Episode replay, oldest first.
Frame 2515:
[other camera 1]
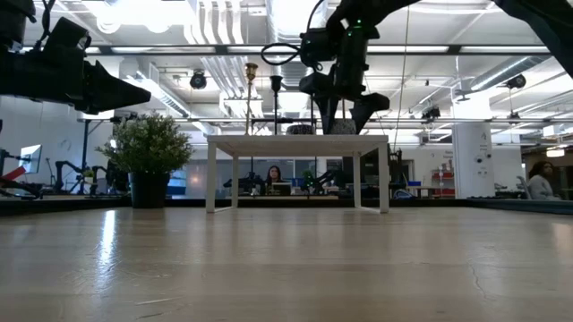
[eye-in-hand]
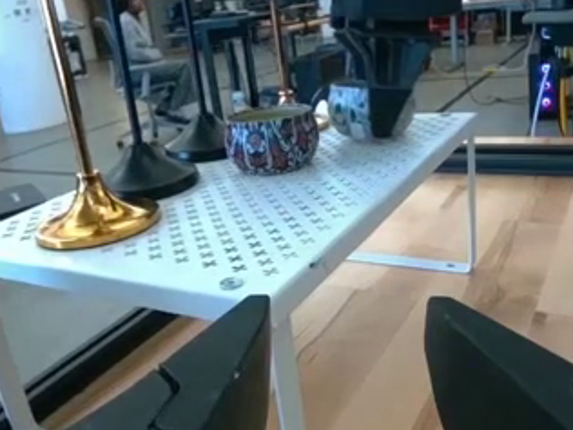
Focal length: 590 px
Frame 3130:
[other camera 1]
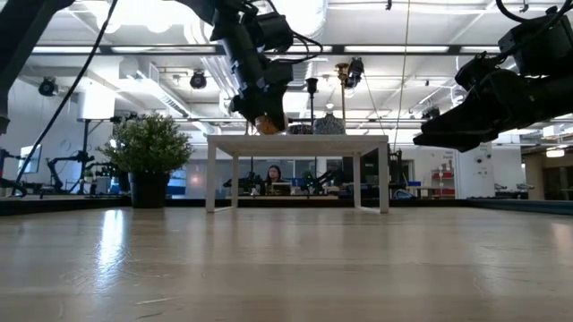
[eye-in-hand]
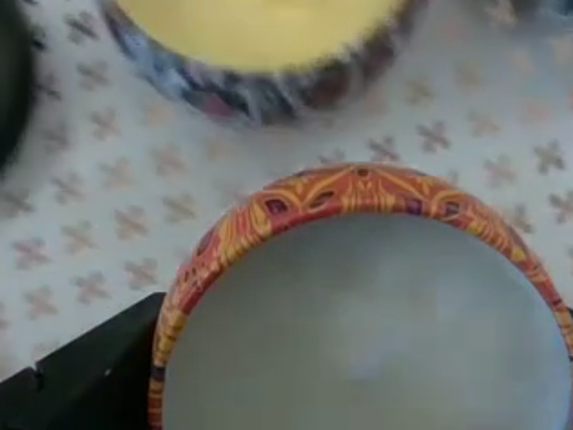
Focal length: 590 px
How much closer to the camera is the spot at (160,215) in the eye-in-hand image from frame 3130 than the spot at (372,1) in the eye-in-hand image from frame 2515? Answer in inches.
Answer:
8.3 in
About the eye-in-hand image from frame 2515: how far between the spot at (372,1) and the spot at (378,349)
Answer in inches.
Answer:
~8.8 in
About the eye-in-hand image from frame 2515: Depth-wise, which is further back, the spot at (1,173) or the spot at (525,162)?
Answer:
the spot at (1,173)
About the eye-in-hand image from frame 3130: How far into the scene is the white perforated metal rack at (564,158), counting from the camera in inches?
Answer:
~4.9 in
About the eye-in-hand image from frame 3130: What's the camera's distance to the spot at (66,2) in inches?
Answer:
~5.1 in
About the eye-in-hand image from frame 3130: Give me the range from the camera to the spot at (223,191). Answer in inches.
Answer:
~4.9 in
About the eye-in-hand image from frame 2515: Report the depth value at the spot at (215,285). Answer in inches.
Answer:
~9.7 in
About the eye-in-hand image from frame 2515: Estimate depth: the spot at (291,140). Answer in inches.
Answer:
~15.6 in
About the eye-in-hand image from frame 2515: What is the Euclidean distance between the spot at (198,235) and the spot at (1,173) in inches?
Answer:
~138.2 in
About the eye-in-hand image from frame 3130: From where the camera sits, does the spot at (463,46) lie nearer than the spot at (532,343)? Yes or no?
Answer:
no
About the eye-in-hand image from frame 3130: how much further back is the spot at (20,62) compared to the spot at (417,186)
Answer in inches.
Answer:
~1.9 in
